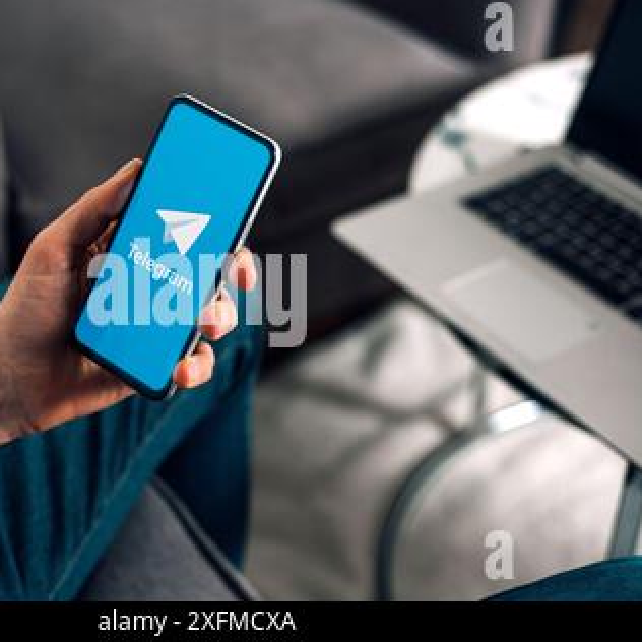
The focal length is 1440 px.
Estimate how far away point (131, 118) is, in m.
1.30
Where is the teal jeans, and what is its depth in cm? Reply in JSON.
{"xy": [57, 492], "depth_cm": 93.8}
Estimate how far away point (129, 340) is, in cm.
84.7
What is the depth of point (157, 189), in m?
0.83
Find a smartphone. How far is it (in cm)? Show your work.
Position in the image: (173, 242)
Edges: (118, 374), (228, 116)
Size in pixels = √((228 - 118)² + (374 - 116)²) = 280 px
True size ≈ 15.9 cm
Distance = focal length · true size / size in pixels = 1440 · 15.9 / 280 = 81.8 cm
